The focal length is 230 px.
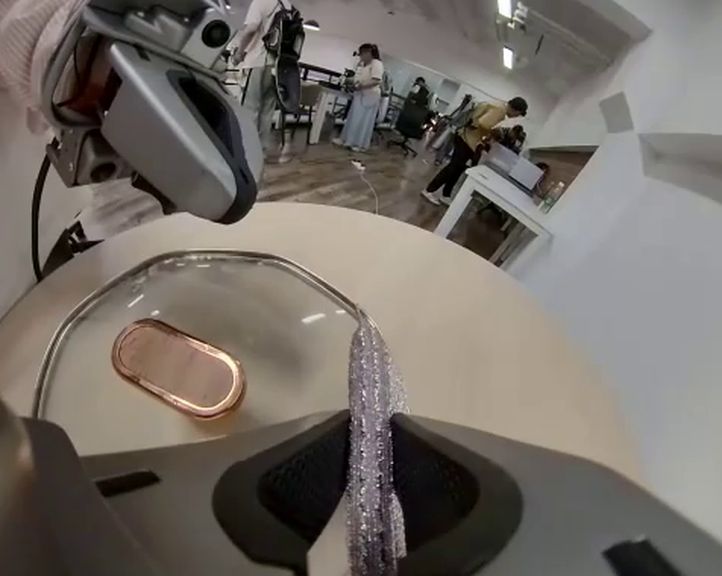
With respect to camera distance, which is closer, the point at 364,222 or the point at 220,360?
the point at 220,360

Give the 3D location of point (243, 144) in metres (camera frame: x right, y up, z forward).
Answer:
(-0.065, 0.078, 0.106)

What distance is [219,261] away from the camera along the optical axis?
228 mm

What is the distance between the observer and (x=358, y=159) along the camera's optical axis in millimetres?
3145

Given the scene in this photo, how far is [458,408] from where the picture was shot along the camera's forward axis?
0.678 feet

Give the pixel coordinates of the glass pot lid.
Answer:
(257, 319)

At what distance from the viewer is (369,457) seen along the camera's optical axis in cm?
8.9

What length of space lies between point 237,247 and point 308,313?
4.89 inches

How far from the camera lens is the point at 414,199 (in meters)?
2.78

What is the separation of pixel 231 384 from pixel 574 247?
61.64 inches

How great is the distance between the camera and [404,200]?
2.61 metres

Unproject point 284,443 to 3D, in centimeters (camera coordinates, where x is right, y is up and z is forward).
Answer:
(-2.8, -5.5, 7.0)

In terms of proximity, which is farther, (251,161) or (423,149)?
(423,149)

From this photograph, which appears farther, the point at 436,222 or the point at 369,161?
the point at 369,161

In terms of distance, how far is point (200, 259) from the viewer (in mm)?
220

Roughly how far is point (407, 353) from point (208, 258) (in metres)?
0.24

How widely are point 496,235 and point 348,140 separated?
2793 mm

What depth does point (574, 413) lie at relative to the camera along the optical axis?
245 millimetres
